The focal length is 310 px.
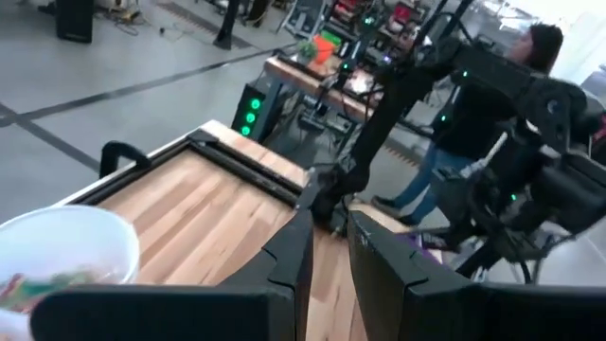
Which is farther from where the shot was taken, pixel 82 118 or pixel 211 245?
pixel 82 118

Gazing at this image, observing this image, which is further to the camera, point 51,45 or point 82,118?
point 51,45

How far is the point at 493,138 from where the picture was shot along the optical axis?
178.7 centimetres

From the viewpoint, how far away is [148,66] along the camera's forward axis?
298.4 centimetres

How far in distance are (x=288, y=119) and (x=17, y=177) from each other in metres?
1.817

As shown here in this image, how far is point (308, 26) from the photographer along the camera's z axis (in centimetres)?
430.4

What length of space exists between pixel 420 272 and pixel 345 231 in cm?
68.8

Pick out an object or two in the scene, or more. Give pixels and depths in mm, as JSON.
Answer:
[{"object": "person", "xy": [483, 113], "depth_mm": 1699}]

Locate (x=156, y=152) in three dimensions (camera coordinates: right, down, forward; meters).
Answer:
(-0.329, -0.044, 0.678)

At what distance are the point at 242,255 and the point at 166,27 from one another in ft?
14.224

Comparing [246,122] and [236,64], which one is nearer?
[246,122]

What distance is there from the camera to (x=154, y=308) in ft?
0.114

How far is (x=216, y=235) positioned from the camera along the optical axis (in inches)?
23.28

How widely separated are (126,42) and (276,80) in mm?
2415

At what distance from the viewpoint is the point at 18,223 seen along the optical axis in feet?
1.125

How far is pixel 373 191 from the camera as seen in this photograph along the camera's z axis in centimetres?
281.7

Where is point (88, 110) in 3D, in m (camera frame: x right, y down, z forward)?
(-1.503, -0.434, 2.107)

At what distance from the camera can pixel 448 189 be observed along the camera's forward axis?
456 millimetres
